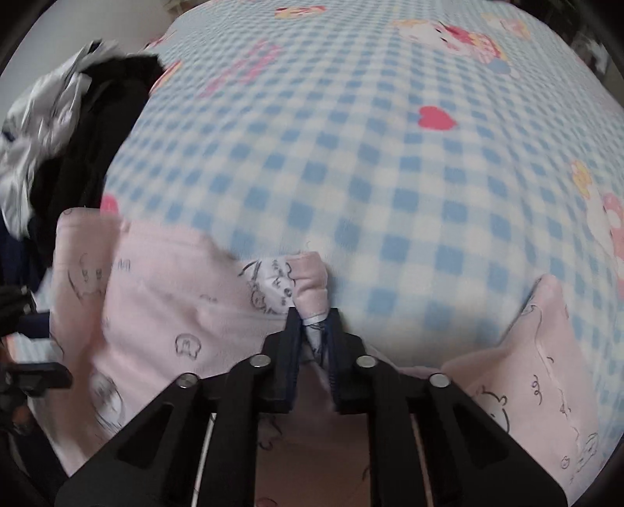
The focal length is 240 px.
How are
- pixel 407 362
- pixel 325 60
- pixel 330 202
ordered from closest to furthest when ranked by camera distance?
pixel 407 362 → pixel 330 202 → pixel 325 60

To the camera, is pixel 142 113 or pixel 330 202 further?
pixel 142 113

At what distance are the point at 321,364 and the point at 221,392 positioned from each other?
0.045 metres

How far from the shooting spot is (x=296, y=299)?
10.2 cm

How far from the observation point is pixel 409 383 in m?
0.065

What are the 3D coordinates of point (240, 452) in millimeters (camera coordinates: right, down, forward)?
(-16, 45, 40)

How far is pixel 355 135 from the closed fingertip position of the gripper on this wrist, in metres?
0.117

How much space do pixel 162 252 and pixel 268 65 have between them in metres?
0.229

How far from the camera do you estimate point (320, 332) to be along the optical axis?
0.319 ft

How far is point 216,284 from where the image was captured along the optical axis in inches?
4.38

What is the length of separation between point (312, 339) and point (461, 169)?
12.7cm

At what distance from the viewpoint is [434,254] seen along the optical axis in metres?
0.101

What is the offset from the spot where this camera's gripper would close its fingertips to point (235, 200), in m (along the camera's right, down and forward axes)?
(-0.043, -0.069, 0.001)

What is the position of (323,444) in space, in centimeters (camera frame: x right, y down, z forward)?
(0.6, 8.1, 8.0)

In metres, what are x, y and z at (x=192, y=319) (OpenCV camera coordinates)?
(-0.057, 0.031, 0.105)

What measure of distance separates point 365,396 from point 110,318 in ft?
0.498

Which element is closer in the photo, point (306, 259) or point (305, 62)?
point (306, 259)

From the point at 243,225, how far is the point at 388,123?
0.115 metres

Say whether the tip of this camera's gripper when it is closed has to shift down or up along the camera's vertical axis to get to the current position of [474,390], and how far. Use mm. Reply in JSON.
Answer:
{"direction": "down", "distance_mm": 23}

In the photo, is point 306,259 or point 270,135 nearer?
point 306,259

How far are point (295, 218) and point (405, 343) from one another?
0.256 feet

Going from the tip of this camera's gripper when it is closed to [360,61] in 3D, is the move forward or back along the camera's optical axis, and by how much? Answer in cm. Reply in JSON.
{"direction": "forward", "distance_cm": 4.9}

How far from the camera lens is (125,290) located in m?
0.116

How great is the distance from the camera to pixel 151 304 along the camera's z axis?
0.362ft

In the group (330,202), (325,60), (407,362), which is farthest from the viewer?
(325,60)

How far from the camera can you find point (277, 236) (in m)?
0.117

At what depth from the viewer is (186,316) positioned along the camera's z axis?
0.348ft
